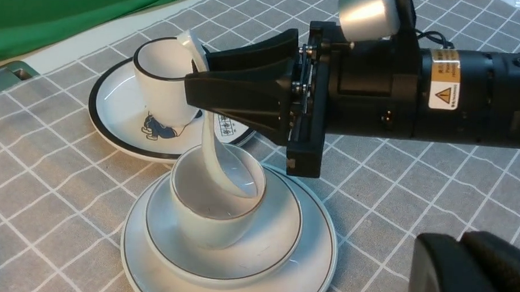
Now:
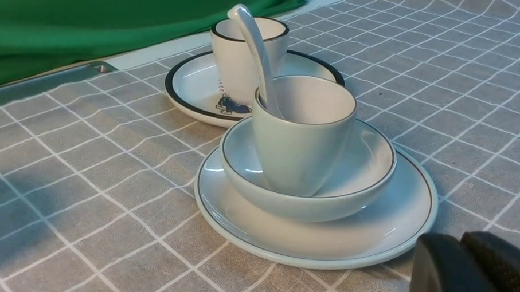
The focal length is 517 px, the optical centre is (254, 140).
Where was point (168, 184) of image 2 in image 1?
[96, 233]
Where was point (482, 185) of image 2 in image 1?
[379, 222]
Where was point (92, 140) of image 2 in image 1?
[17, 176]
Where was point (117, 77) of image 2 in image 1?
[37, 85]
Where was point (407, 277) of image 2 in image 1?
out of view
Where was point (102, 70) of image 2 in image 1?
[22, 74]
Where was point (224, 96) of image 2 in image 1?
[149, 115]
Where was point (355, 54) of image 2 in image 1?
hidden
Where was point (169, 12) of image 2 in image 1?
[90, 0]
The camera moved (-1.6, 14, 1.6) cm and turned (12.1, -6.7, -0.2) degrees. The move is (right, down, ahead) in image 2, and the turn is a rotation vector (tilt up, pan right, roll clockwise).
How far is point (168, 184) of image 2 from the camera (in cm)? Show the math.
Match in image 1: (96, 233)
Lens distortion: small
With the camera's turn undone = (96, 233) rotated by (-12.1, 6.7, 0.2) degrees = (152, 347)
Parallax in y = 347 - 184 = 163 px
Pixels from centre = 347 - 140 = 207 px
Depth = (focal length × move down - pixels from centre × move ahead) / parallax = (517 × 14 - 207 × 1.6) / 163 = (7238 - 331.2) / 163 = 6906.8 / 163 = 42.4 cm
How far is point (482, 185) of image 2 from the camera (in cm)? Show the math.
Match in image 1: (379, 222)
Lens distortion: small
With the camera's turn undone = (379, 222) rotated by (-12.1, 6.7, 0.2) degrees = (455, 346)
Parallax in y = 346 - 185 = 161 px
Pixels from centre = 346 - 140 = 206 px
Depth = (focal length × move down - pixels from centre × move ahead) / parallax = (517 × 14 - 206 × 1.6) / 161 = (7238 - 329.6) / 161 = 6908.4 / 161 = 42.9 cm
